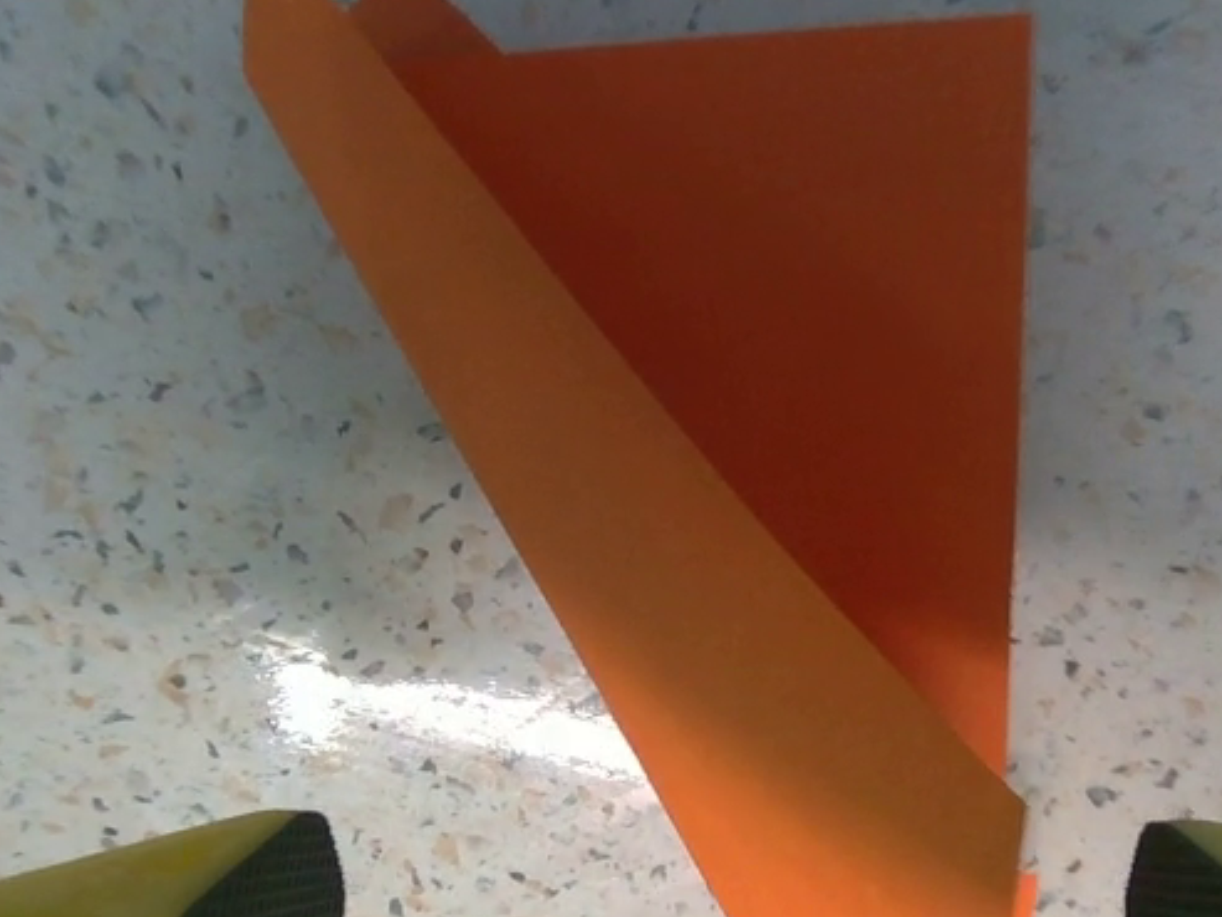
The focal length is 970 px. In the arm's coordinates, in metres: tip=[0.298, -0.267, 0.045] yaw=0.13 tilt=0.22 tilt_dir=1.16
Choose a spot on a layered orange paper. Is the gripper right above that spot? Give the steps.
Layered orange paper: at (695, 286)
Spot straight below the gripper: (703, 694)
Error right in the picture ≈ -0.001 m
Error up in the picture ≈ 0.053 m
Picture right, in the arm's axes = (cos(yaw), sin(yaw)) = (cos(0.13), sin(0.13)) = (0.992, 0.130)
Picture up, in the arm's axes = (-sin(yaw), cos(yaw)) = (-0.130, 0.992)
Move = error right × picture right + error up × picture up = -0.001 × (0.992, 0.130) + 0.053 × (-0.130, 0.992) = (-0.008, 0.052) m
Goal = tip + move = (0.298, -0.267) + (-0.008, 0.052) = (0.290, -0.215) m
Length of the move = √((-0.008)² + 0.052²) = 0.053 m
Lined up (within 0.02 m)? 0.053 ≥ 0.02, so no
